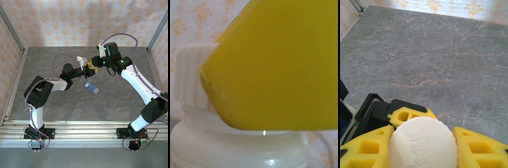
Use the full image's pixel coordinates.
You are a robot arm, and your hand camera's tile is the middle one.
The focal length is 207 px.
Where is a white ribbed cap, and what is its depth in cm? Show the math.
Pixel: (190, 74)
Edges: (195, 44), (195, 107)
Span in the image = 107 - 44 = 63 px
True span ~ 1.7 cm
Depth = focal length * true span / span in the image = 207 * 1.7 / 63 = 5.6 cm
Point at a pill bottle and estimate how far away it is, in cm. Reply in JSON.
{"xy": [240, 160], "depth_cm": 5.2}
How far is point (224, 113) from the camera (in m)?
0.053
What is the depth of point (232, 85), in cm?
4.9
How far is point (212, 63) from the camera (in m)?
0.050
